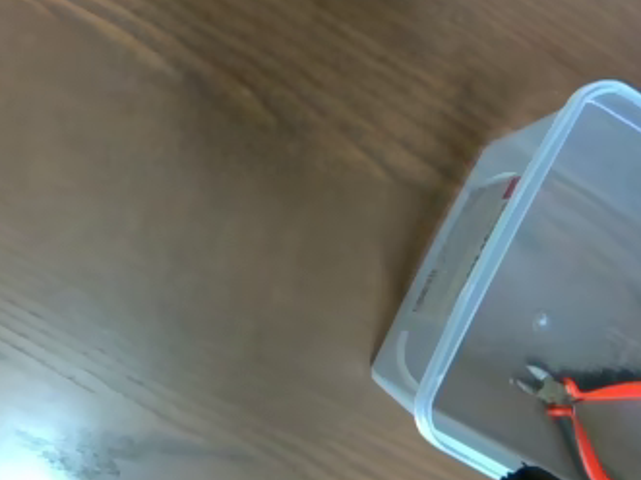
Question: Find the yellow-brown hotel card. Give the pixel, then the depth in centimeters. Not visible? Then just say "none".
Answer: none

